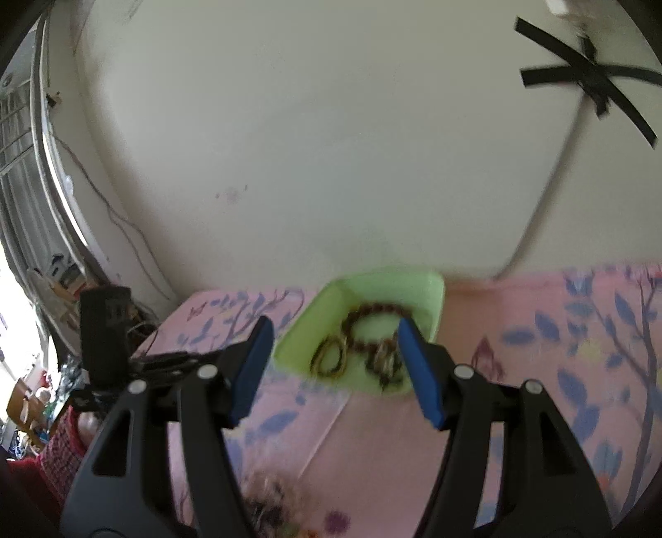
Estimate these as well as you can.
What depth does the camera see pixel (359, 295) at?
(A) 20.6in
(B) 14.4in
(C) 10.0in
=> B
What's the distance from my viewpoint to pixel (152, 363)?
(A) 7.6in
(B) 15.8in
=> A
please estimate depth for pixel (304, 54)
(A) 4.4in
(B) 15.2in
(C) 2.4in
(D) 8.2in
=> D
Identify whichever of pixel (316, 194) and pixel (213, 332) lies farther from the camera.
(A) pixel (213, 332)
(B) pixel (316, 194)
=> A
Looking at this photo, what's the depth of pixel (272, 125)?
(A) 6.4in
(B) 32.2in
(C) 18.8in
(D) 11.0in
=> D
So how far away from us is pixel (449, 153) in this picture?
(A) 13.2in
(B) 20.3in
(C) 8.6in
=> C
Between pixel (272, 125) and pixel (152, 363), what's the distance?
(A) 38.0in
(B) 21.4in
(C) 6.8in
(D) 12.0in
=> D
